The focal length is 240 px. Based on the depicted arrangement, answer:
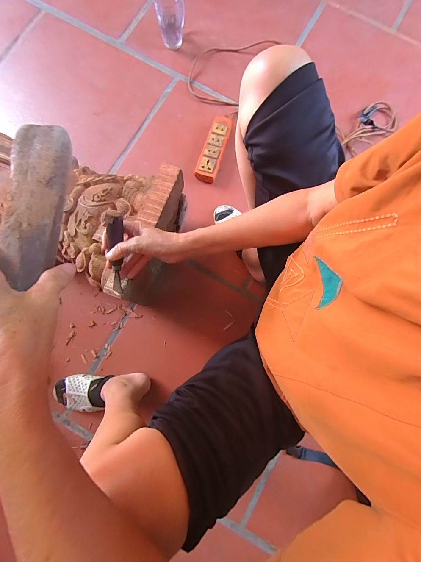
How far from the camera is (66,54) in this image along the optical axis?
804 mm

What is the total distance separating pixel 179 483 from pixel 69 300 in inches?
22.42

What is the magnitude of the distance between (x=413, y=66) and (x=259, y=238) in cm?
98.4

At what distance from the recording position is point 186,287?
677mm

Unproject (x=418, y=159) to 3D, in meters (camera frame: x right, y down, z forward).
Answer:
(0.175, -0.103, 0.204)

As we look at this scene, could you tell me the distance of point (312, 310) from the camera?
30.3 centimetres

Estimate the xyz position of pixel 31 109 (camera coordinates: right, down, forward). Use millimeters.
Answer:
(-558, -534, 757)

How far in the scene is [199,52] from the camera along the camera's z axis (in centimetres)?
81.4

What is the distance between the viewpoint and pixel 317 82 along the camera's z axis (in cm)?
34.1

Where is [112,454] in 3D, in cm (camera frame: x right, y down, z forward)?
(-10.3, 18.2, 25.6)

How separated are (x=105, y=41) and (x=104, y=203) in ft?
2.42

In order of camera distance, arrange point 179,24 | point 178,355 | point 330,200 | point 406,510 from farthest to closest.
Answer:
point 179,24 → point 178,355 → point 330,200 → point 406,510

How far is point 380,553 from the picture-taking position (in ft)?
0.41

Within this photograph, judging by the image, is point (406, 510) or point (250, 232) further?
point (250, 232)

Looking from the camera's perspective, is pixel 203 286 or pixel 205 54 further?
pixel 205 54

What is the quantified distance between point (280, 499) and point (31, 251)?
767mm

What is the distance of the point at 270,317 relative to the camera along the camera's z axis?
36.4cm

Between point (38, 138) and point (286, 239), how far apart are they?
1.133 ft

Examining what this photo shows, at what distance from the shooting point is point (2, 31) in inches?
32.78

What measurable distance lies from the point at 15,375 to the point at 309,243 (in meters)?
0.33

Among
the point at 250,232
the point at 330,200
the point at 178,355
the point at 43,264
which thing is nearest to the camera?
the point at 43,264

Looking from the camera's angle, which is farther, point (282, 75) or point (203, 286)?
point (203, 286)

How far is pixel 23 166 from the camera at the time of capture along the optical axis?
0.826 feet
